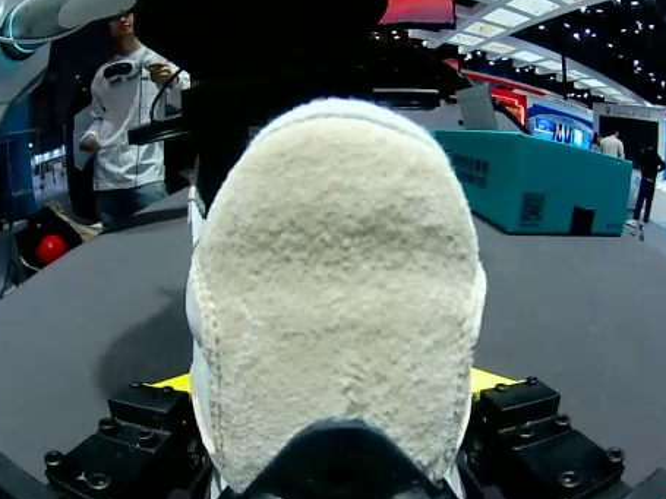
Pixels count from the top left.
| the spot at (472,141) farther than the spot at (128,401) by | 40.6 centimetres |
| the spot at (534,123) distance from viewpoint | 474.7 centimetres |
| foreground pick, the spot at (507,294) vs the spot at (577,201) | the spot at (507,294) |
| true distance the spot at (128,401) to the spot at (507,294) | 26.1 centimetres |
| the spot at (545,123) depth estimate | 484.6 centimetres |
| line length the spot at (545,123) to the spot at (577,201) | 646.7 centimetres |
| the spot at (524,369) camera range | 14.6 centimetres |
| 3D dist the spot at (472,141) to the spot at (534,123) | 609.5 centimetres |
